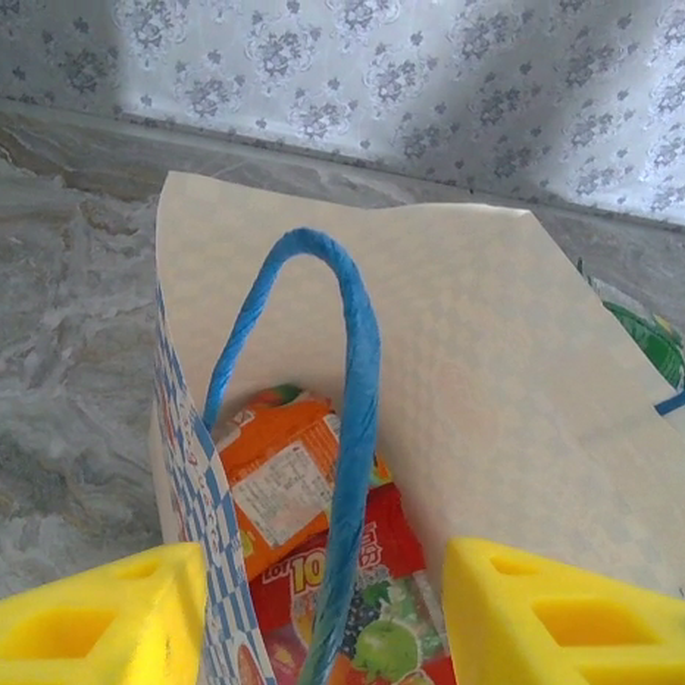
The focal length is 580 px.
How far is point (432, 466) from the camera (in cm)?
37.2
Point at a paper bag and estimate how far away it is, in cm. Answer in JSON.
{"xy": [522, 437], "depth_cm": 29.8}
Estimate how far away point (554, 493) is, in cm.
29.3
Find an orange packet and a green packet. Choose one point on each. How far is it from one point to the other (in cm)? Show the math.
Orange packet: at (278, 447), depth ≈ 39.0 cm
Green packet: at (653, 334), depth ≈ 57.3 cm
Difference across the image ≈ 37.4 cm
Depth difference = 57.3 - 39.0 = 18.3 cm
Straight-line distance = sqrt(difference across the image^2 + depth difference^2) = sqrt(37.4^2 + 18.3^2) = 41.6 cm
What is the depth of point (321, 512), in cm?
38.6
